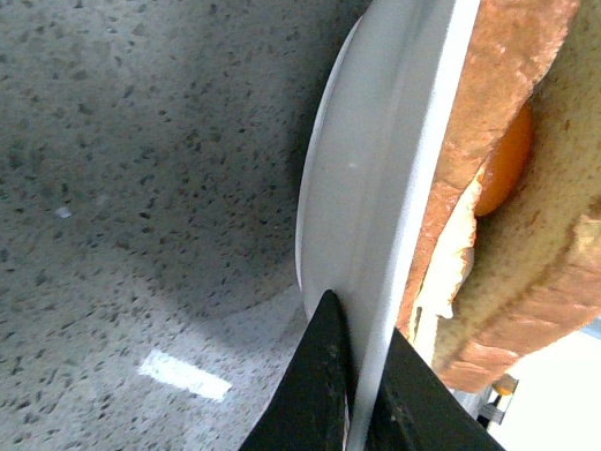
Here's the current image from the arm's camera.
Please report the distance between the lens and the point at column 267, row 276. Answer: Estimated at 0.156 meters.
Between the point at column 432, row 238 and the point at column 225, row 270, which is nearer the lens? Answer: The point at column 432, row 238 is the nearer one.
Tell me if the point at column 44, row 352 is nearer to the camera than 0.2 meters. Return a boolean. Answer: True
